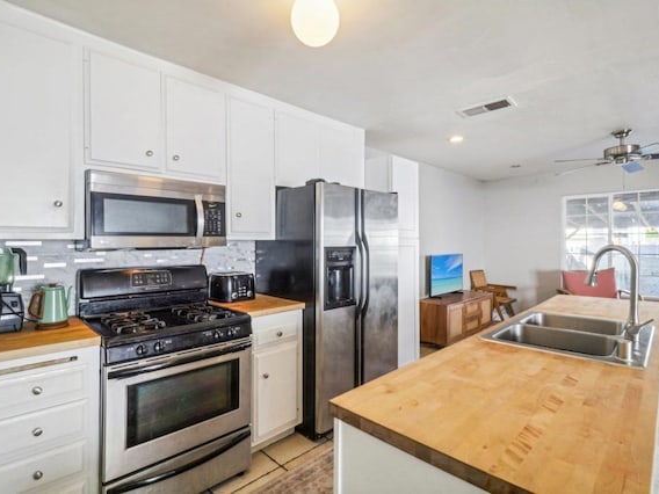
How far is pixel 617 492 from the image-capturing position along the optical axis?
674mm

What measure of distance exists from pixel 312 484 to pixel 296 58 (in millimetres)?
2493

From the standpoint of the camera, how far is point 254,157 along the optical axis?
2.67m

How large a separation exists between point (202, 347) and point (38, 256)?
1.07m

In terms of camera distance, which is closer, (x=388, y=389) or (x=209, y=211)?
(x=388, y=389)

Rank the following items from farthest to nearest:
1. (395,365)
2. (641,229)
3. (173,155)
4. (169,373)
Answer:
(641,229), (395,365), (173,155), (169,373)

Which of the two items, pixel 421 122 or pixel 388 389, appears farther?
pixel 421 122

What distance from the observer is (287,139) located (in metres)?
2.88

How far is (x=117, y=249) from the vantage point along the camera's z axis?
7.09ft

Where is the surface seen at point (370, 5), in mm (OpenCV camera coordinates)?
(192, -1133, 1697)

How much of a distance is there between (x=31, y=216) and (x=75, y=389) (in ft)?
2.91

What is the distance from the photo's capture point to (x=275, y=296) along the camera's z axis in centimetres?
277

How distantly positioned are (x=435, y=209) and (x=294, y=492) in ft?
14.3

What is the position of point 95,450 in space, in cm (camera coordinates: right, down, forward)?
(-105, 91, 160)

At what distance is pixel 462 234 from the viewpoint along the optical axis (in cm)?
611

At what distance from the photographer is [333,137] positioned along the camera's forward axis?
3241 mm

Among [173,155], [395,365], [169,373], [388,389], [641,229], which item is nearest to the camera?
[388,389]

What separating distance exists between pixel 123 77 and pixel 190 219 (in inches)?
34.9

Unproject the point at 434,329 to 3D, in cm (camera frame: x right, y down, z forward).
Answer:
(134, 106, 463)

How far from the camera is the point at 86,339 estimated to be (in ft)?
5.18

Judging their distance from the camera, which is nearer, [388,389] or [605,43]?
[388,389]

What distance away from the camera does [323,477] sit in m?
2.09

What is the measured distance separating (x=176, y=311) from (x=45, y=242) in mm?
808
